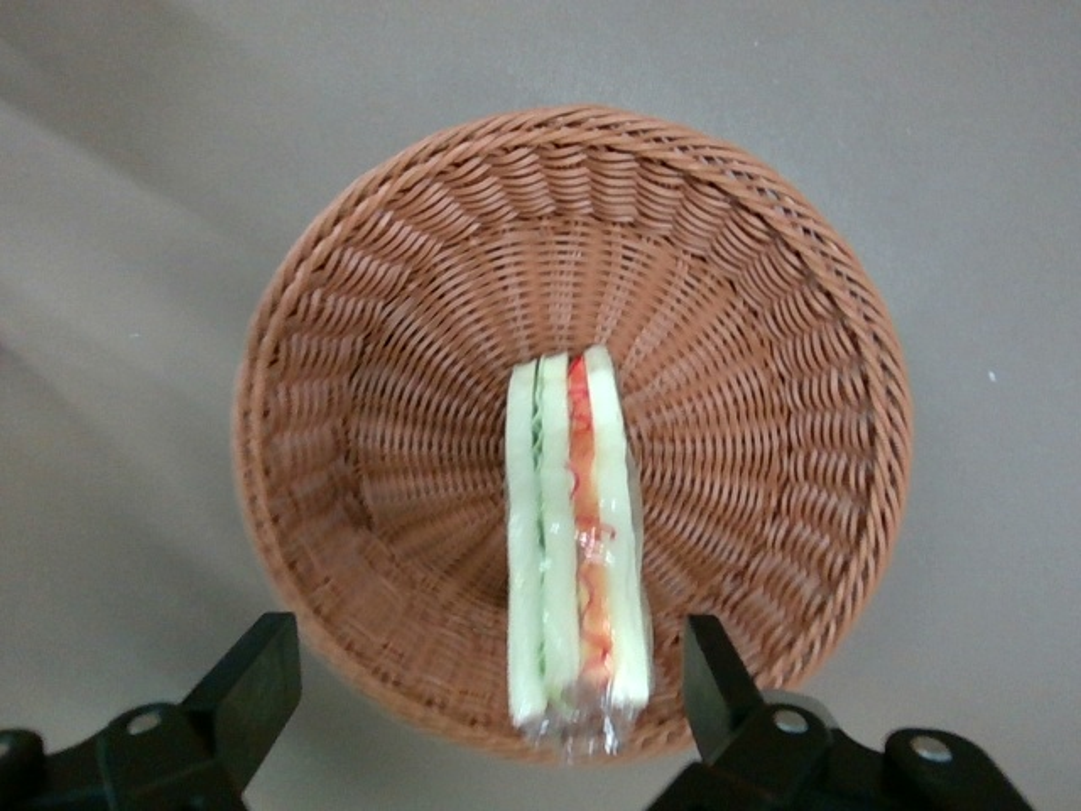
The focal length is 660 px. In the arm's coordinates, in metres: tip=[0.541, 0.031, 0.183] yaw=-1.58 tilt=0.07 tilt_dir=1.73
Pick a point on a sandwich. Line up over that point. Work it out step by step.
Sandwich: pixel (575, 533)
Where the gripper would land: (531, 501)
Error right in the image ≈ 0.018 m
Error up in the image ≈ -0.009 m
Image right, in the arm's axes = (cos(yaw), sin(yaw)) = (cos(-1.58), sin(-1.58)) = (-0.009, -1.000)
Image up, in the arm's axes = (-sin(yaw), cos(yaw)) = (1.000, -0.009)
Move = error right × image right + error up × image up = 0.018 × (-0.009, -1.000) + (-0.009) × (1.000, -0.009) = (-0.009, -0.018) m
Goal = tip + move = (0.541, 0.031) + (-0.009, -0.018) = (0.532, 0.013) m
Length of the move = √((-0.009)² + (-0.018)²) = 0.02012 m
Lined up before the move (within 0.02 m)? 0.02012 ≥ 0.02, so no
